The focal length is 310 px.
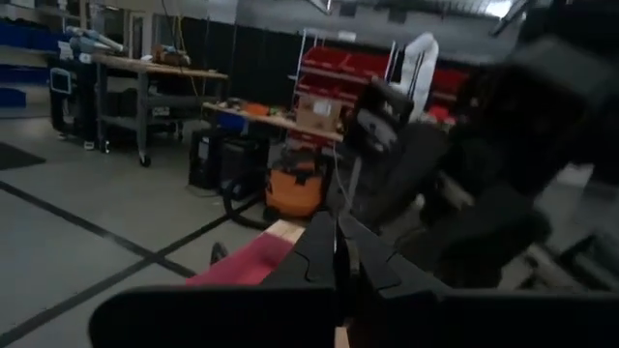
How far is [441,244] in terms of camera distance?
0.140m

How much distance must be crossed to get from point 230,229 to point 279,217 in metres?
0.418

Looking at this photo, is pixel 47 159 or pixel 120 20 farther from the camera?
pixel 120 20

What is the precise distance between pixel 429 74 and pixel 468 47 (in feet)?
8.311

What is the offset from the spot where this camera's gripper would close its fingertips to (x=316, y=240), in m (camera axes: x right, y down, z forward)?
(-0.009, -0.002, -0.027)

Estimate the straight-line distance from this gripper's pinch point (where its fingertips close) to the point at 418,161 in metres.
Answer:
0.082

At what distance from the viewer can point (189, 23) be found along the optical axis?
4334 millimetres

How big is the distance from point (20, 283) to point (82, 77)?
2.510m

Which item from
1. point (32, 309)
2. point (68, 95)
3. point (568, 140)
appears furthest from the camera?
point (68, 95)

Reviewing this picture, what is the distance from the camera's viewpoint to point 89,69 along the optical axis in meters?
3.198

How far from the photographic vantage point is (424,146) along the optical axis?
17.4 cm

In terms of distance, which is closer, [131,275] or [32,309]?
[32,309]

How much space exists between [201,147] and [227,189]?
1.641ft

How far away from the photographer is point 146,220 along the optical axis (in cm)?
222.7

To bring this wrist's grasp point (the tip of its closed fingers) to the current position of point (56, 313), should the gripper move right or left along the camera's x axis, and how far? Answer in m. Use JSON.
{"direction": "left", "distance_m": 1.139}

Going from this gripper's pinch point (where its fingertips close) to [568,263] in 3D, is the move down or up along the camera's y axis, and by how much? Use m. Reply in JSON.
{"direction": "down", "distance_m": 0.025}

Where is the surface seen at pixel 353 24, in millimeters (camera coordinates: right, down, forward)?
(568, -2066, 4229)

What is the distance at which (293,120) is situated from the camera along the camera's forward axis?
9.372 ft

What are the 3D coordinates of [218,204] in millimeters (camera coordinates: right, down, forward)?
(-798, 235, 2671)

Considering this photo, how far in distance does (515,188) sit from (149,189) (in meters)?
2.960

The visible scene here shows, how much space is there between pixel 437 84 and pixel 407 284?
3663 millimetres

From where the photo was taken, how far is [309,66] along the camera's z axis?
370.5 centimetres

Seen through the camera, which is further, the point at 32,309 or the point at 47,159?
the point at 47,159

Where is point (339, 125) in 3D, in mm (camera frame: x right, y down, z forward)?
(248, -453, 2749)

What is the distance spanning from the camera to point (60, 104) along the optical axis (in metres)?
3.443

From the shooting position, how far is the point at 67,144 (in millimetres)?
3356

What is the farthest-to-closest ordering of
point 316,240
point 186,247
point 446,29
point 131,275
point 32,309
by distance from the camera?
point 446,29 > point 186,247 > point 131,275 > point 32,309 > point 316,240
